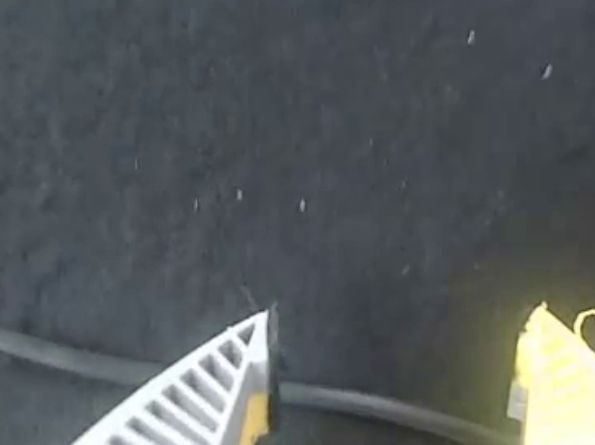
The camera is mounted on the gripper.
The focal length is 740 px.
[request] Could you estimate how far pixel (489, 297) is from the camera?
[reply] 17.9 cm.
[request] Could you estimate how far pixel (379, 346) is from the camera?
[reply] 17.3 cm.
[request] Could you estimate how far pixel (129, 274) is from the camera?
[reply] 17.6 cm.
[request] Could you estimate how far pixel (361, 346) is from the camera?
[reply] 17.3 cm.
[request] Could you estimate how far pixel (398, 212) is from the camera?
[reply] 18.5 cm.
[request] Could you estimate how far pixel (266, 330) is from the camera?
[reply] 11.7 cm.
